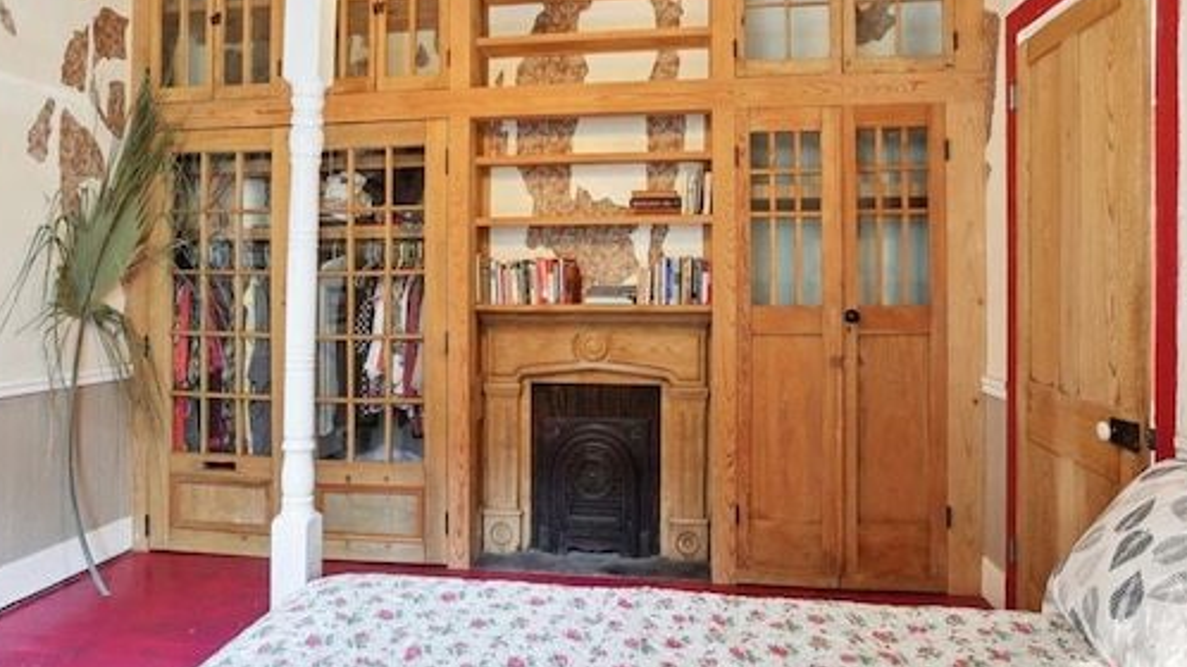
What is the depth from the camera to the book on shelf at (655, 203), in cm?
324.4
